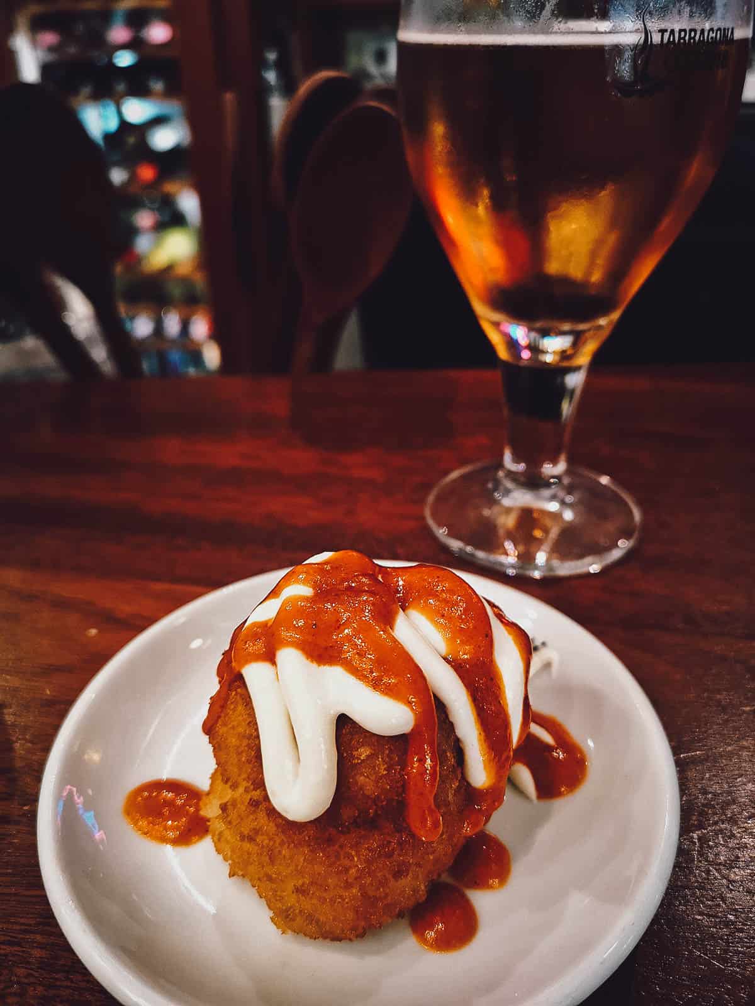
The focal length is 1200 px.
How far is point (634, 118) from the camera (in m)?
0.303
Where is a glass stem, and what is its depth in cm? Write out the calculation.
Location: (538, 422)
Opposite edges: (530, 489), (545, 365)
Apparent size = √((545 - 530)² + (489 - 365)²) = 125 px
Real size ≈ 4.0 cm
Distance from the camera = focal length × real size / apparent size = 1200 × 4.0 / 125 = 38.4 cm
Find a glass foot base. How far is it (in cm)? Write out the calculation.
Location: (533, 522)
Opposite edges: (425, 512), (638, 530)
Apparent size = √((638 - 425)² + (530 - 512)²) = 214 px
Real size ≈ 6.7 cm
Distance from the camera = focal length × real size / apparent size = 1200 × 6.7 / 214 = 37.6 cm
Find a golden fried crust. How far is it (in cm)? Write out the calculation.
Location: (337, 843)
Opposite edges: (209, 795), (452, 861)
Apparent size = √((452 - 209)² + (861 - 795)²) = 252 px
Real size ≈ 5.3 cm
Distance from the camera = focal length × real size / apparent size = 1200 × 5.3 / 252 = 25.2 cm
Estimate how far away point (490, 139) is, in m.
0.312
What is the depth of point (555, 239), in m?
0.322
